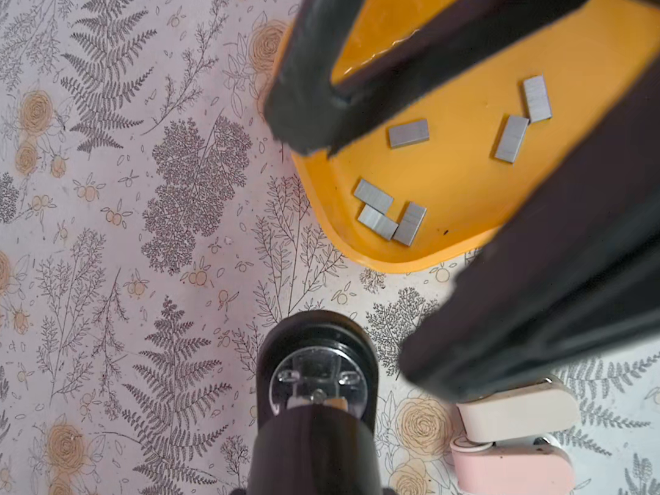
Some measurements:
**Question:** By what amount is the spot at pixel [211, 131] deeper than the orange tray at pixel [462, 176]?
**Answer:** about 5.1cm

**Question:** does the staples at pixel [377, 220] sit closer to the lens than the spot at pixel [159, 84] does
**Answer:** yes

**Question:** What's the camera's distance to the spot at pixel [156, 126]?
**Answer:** about 35.2cm

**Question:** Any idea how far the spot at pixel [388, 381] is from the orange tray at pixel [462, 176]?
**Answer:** about 14.3cm

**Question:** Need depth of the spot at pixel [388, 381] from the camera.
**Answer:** about 29.0cm

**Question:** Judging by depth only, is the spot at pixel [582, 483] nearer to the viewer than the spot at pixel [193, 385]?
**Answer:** yes

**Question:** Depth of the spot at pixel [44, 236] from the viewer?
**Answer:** about 37.3cm

